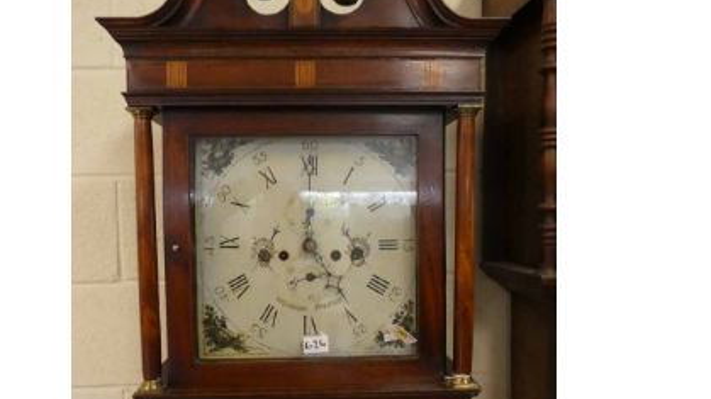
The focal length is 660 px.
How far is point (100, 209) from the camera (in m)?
1.202
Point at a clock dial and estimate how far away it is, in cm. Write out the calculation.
Pixel: (306, 245)
Endpoints: (197, 287), (416, 199)
Span in the image = √((416 - 197)² + (287 - 199)²) = 236 px
Real span ≈ 35.1 cm
Depth = focal length × real span / span in the image = 660 × 35.1 / 236 = 98.2 cm
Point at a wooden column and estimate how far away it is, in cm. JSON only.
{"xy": [547, 136], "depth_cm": 93.6}
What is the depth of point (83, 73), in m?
1.181
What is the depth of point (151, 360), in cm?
95.5
